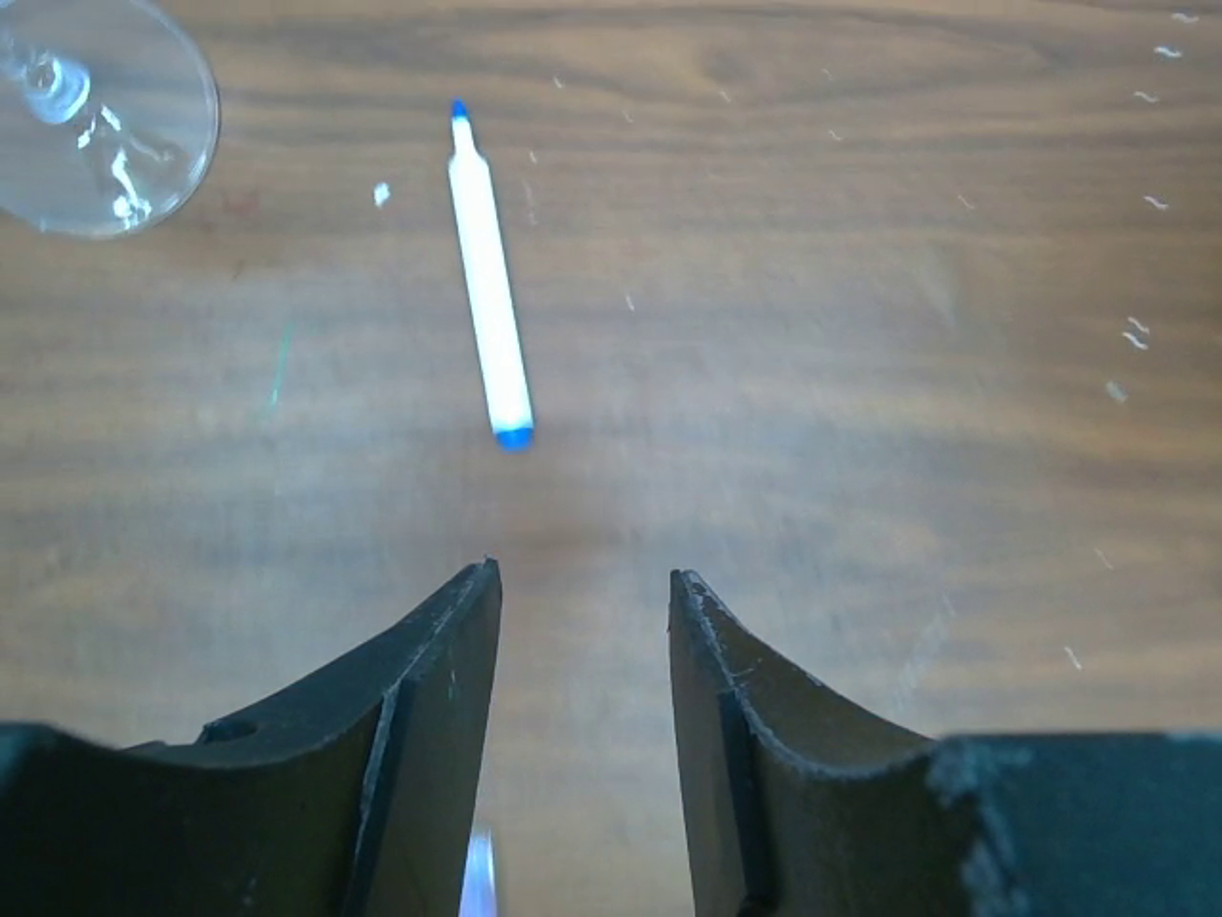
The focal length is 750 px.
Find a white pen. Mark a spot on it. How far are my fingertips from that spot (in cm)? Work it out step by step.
Where the fingertips would meet: at (581, 588), depth ≈ 14.8 cm
White pen: at (487, 277), depth ≈ 23.9 cm
Forward = object depth − fingertip depth = 23.9 − 14.8 = 9.1 cm
Right of the fingertips ≈ -3.5 cm
Down from the fingertips ≈ -8.4 cm
Total distance = √(forward² + right² + down²) = √(9.1² + (-3.5)² + (-8.4)²) = 12.9 cm
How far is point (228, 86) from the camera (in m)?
0.236
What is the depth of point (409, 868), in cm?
8.2
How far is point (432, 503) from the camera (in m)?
0.243
